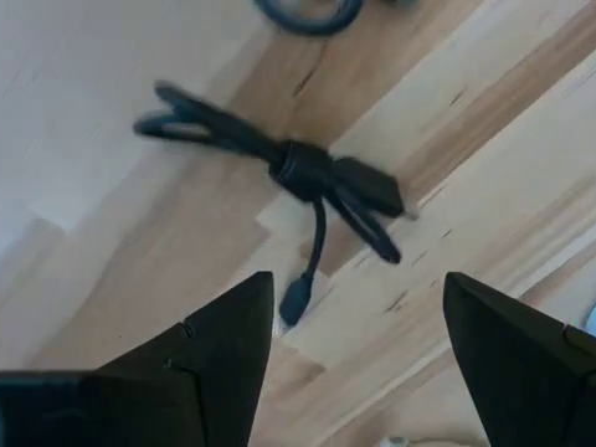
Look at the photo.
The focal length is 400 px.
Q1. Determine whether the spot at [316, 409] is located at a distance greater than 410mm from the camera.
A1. No

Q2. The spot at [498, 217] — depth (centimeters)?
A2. 17.6cm

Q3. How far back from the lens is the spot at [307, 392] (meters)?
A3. 0.213m

